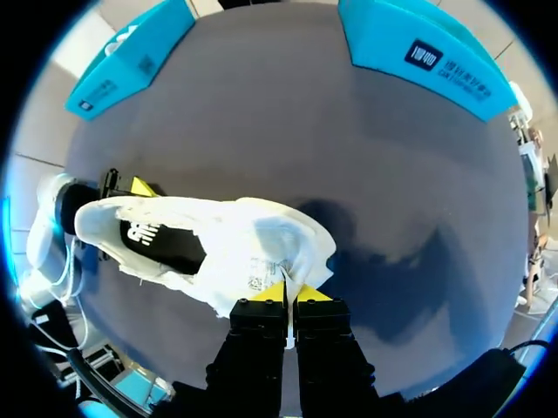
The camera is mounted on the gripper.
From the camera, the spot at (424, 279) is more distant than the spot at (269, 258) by 5.9 centimeters.
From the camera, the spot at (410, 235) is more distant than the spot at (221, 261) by 5.2 centimeters.
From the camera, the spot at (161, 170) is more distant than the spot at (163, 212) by 4.2 centimeters.
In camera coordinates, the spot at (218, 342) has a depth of 19.9 centimeters.
